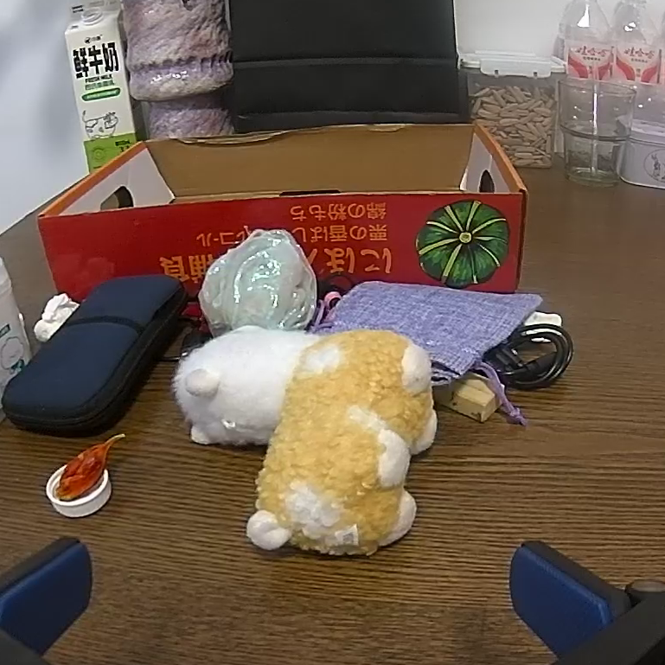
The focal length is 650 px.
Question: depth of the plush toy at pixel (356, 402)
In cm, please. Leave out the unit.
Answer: 24.4

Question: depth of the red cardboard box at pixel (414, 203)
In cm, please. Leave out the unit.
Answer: 37.9

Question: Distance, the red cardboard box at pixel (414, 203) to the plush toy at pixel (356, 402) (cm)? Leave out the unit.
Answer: 18.6

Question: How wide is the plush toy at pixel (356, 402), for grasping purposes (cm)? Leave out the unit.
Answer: 5.2

